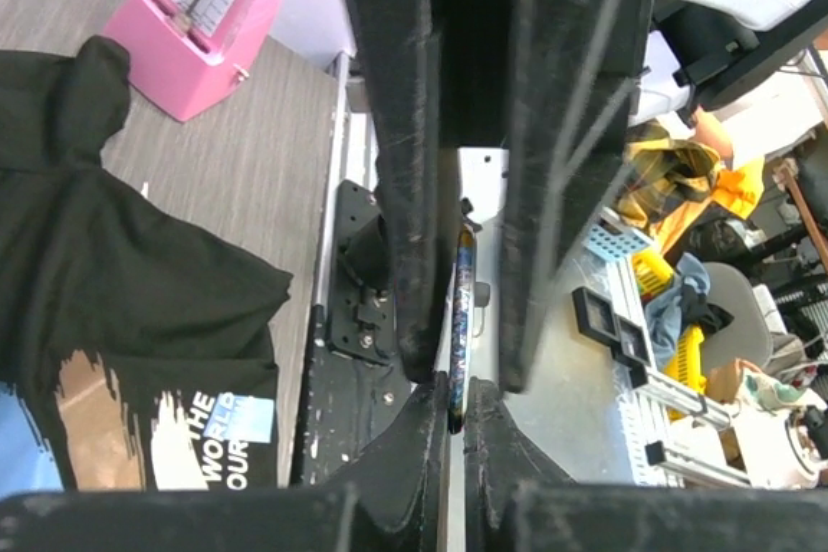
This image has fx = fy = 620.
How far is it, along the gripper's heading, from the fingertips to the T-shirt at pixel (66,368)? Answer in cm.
12.8
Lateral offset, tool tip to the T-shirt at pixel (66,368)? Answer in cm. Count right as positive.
-23.4
